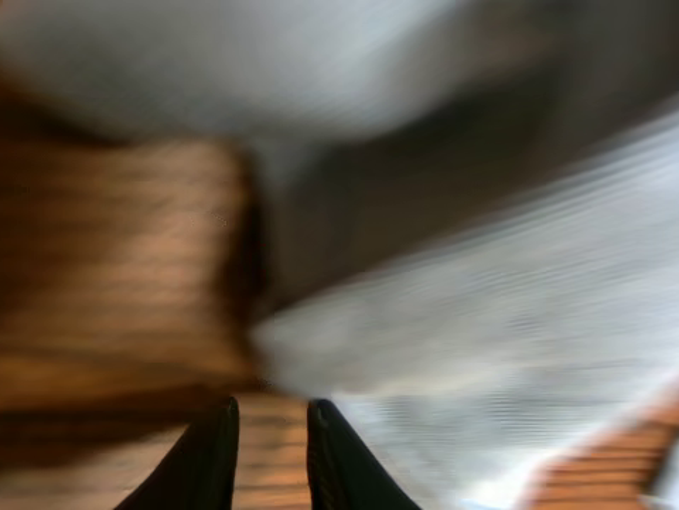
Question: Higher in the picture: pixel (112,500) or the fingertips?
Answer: the fingertips

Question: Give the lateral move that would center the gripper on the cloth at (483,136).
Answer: right 5 centimeters

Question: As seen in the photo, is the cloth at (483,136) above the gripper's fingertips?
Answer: yes

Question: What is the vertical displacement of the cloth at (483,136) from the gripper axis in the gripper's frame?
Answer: up 5 centimeters

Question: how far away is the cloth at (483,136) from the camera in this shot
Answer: roughly 11 centimeters

